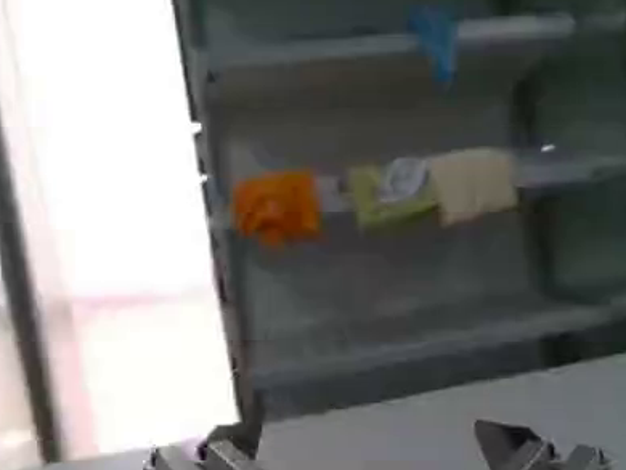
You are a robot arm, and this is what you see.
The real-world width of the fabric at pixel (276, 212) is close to 7.4 in.
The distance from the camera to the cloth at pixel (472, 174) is 47.8 in.
